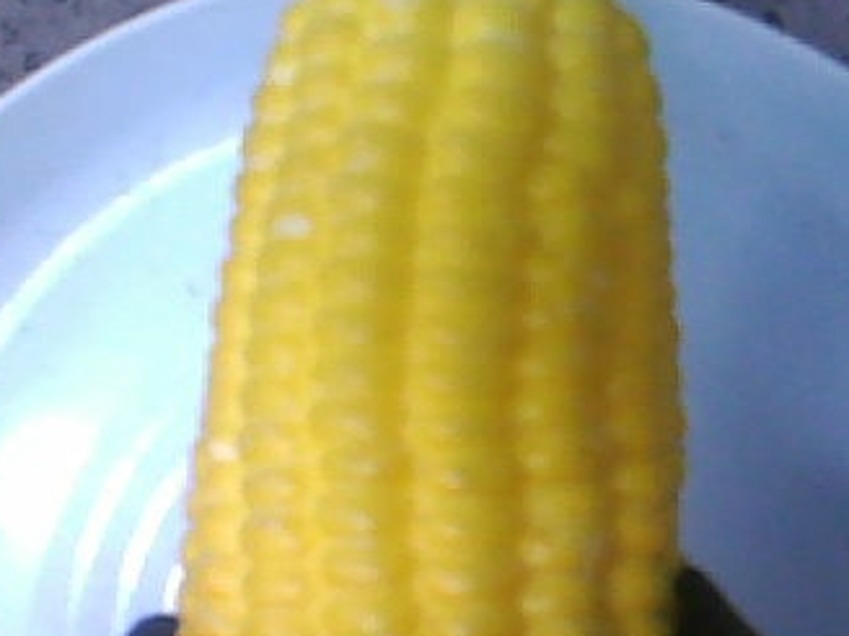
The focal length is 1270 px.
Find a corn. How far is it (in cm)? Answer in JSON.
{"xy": [433, 541], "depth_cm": 9.6}
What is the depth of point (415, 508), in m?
0.096
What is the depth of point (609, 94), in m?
0.108
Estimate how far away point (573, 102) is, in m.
0.106
